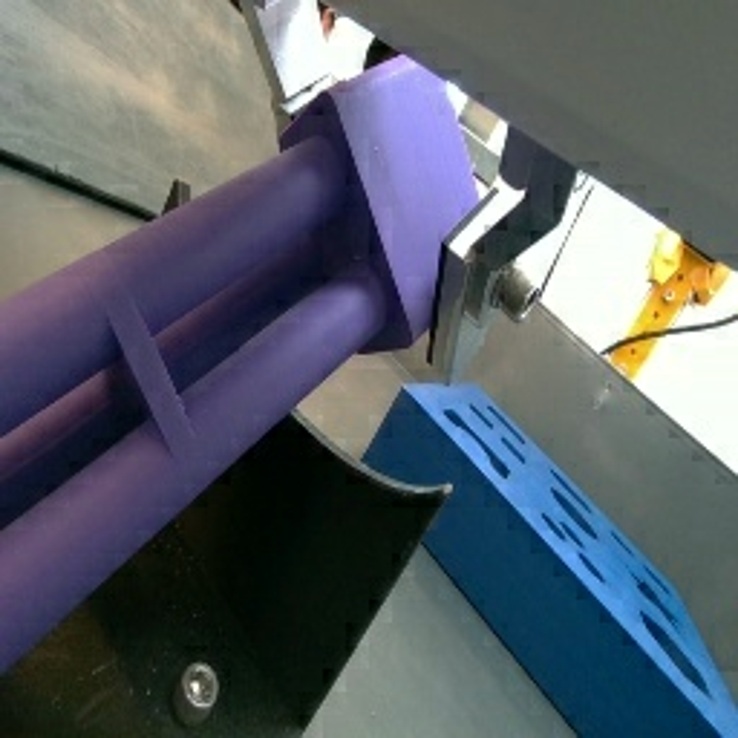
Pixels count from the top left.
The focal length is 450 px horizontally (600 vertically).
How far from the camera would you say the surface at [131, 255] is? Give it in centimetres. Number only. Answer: 8.2
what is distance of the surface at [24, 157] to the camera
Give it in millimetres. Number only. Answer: 267
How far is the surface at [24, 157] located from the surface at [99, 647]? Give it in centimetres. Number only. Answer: 25.6
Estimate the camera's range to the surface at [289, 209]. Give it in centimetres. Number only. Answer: 10.2
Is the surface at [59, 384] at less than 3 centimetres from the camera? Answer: no
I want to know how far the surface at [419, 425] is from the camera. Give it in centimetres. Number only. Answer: 27.3
